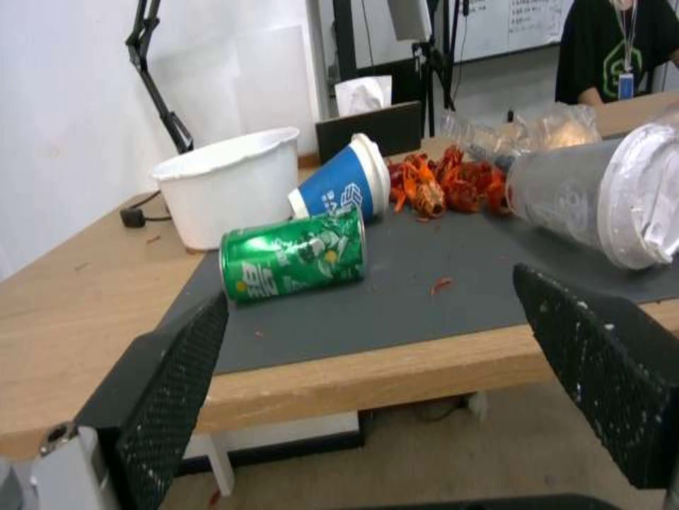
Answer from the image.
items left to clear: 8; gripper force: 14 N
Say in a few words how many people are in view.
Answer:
Just one person.
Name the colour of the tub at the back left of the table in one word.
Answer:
White
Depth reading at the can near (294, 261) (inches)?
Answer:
13.0 inches
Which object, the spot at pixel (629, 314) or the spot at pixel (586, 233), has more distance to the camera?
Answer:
the spot at pixel (586, 233)
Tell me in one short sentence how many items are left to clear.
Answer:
There are 8 items left to clear.
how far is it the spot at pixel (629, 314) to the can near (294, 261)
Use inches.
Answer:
10.7 inches
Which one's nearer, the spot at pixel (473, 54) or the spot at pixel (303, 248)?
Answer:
the spot at pixel (303, 248)
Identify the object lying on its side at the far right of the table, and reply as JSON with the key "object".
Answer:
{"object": "clear plastic cup"}
